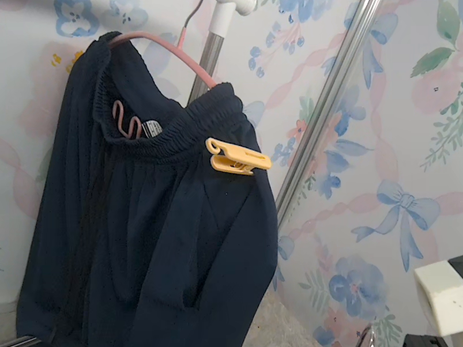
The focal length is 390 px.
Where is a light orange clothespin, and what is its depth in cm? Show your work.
Pixel: (237, 160)
Edge pixels: (211, 153), (267, 169)
Span in the image = √((267 − 211)² + (169 − 153)²) = 58 px
True span ≈ 5.2 cm
Distance = focal length × true span ÷ span in the image = 390 × 5.2 ÷ 58 = 35.0 cm
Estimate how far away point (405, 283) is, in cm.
83.3
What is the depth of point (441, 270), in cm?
21.8
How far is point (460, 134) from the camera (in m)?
0.754
